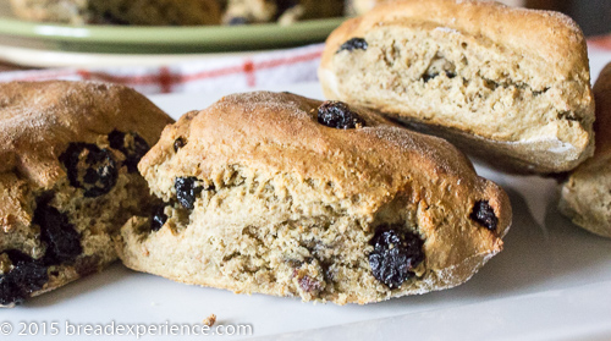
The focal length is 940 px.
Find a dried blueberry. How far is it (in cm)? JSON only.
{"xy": [58, 235], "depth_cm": 22.6}
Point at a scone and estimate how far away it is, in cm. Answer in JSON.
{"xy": [310, 205], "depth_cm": 21.1}
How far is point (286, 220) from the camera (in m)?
0.214
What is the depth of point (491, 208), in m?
0.217
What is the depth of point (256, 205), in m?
0.214
